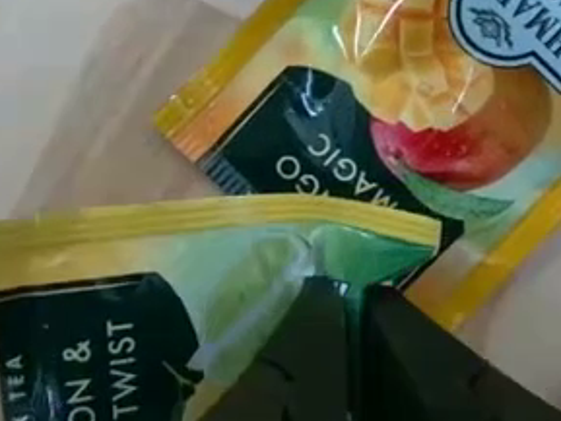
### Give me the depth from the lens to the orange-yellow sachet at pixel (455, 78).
10.2cm

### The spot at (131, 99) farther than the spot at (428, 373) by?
3.1cm

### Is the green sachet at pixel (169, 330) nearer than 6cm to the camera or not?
No

